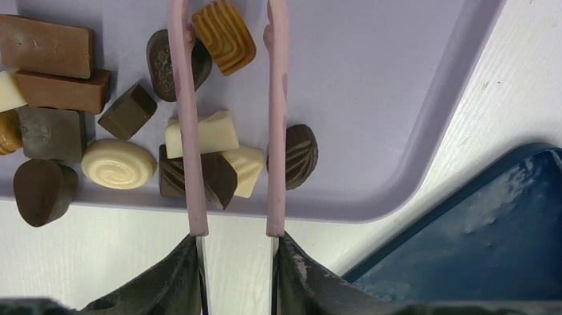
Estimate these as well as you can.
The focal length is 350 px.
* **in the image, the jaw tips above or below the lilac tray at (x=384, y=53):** below
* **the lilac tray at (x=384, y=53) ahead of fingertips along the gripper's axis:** 84 mm
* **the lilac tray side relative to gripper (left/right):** right
